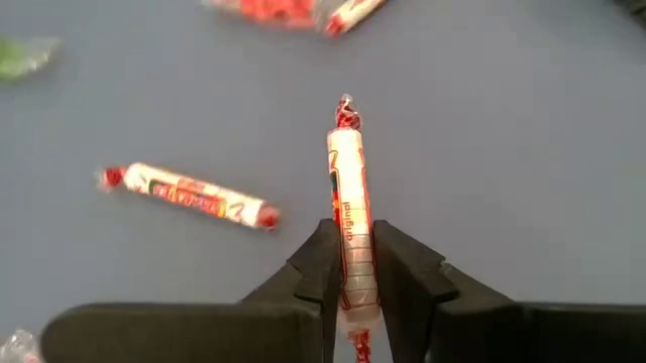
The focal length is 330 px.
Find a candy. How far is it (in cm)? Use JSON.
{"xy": [146, 179], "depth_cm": 14.0}
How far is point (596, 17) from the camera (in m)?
0.191
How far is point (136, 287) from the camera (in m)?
0.130
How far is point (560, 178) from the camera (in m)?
0.149
